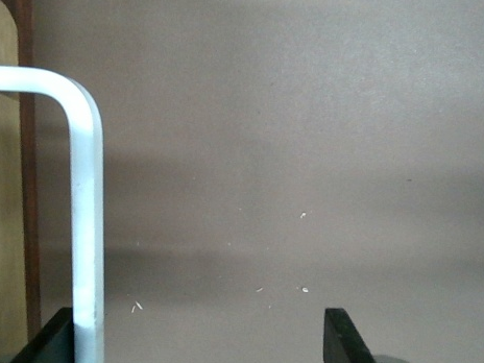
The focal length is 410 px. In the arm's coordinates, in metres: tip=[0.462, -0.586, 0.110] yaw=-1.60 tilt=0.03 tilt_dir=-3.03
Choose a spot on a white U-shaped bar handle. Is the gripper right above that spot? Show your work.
White U-shaped bar handle: at (5, 78)
Where the gripper would land: (215, 248)
Error right in the image ≈ -0.056 m
Error up in the image ≈ 0.098 m
Image right, in the arm's axes = (cos(yaw), sin(yaw)) = (cos(-1.60), sin(-1.60)) = (-0.029, -1.000)
Image up, in the arm's axes = (-sin(yaw), cos(yaw)) = (1.000, -0.029)
Move = error right × image right + error up × image up = -0.056 × (-0.029, -1.000) + 0.098 × (1.000, -0.029) = (0.100, 0.053) m
New position = tip + move = (0.462, -0.586) + (0.100, 0.053) = (0.562, -0.533) m
Distance to move = √(0.100² + 0.053²) = 0.113 m
Lined up (within 0.02 m)? 0.113 ≥ 0.02, so no
